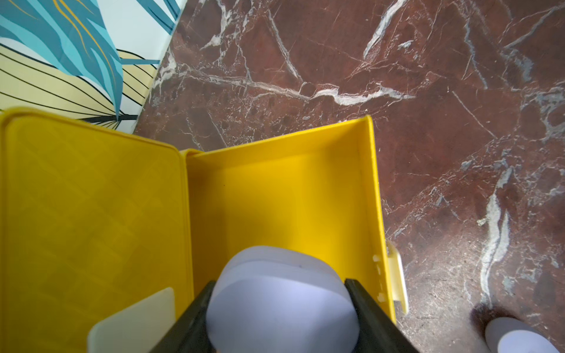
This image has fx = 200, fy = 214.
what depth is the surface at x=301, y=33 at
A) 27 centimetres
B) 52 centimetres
A)
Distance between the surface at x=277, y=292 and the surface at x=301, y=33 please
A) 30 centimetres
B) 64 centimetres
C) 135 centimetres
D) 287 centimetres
A)
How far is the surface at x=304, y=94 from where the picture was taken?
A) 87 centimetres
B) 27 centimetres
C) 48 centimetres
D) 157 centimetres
B)
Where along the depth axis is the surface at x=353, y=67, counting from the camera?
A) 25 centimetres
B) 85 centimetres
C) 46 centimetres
A)
